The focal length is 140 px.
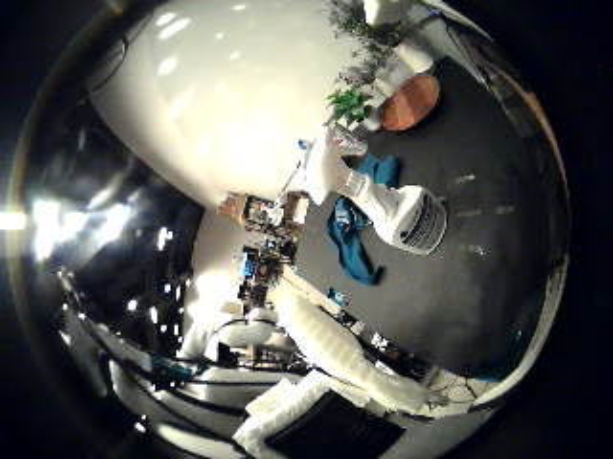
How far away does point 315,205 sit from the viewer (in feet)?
3.15

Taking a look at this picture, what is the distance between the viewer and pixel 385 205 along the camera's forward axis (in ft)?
0.55

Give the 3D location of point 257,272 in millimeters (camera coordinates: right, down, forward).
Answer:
(-1624, 1587, 4737)

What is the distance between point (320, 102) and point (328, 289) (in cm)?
98.9

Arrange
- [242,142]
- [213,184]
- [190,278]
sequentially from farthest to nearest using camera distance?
[190,278] → [213,184] → [242,142]

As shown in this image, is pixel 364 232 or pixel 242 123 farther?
pixel 242 123

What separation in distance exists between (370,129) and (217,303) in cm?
660.6

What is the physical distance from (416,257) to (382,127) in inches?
20.45

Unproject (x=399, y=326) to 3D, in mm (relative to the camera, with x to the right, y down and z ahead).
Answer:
(199, 210, 230)

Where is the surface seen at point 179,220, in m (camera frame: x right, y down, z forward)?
(-4.123, -0.191, 3.798)

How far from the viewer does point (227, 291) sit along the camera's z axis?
4.96 m

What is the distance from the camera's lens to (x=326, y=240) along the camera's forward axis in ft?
2.21

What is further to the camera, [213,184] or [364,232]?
[213,184]

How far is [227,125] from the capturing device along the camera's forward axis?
0.98 m

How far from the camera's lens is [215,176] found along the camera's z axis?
209.7 centimetres

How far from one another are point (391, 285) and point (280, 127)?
1165 mm

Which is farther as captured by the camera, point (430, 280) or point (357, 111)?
point (357, 111)

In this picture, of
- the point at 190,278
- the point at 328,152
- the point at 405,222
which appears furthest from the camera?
the point at 190,278

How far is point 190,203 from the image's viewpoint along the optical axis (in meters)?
4.32

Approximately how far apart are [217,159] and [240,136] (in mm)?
697

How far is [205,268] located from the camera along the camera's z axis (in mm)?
4903

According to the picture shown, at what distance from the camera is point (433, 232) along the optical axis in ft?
0.65

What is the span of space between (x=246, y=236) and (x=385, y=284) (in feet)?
19.22
